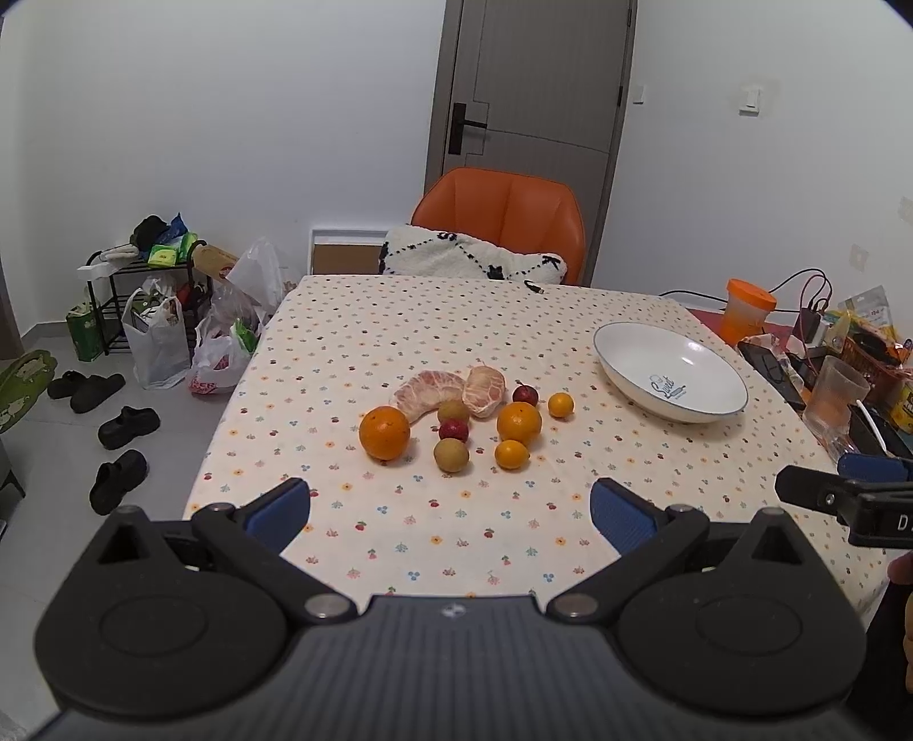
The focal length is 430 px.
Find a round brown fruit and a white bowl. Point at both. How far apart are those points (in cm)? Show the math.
Round brown fruit: at (451, 456), depth ≈ 32.3 cm
White bowl: at (673, 377), depth ≈ 49.8 cm
Gap in the image plane ≈ 29.4 cm
Depth gap = 49.8 - 32.3 = 17.5 cm
Distance = sqrt(gap in the image plane^2 + depth gap^2) = sqrt(29.4^2 + 17.5^2) = 34.2 cm
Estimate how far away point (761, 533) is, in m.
0.070
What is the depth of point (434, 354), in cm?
48.7
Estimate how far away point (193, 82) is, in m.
1.249
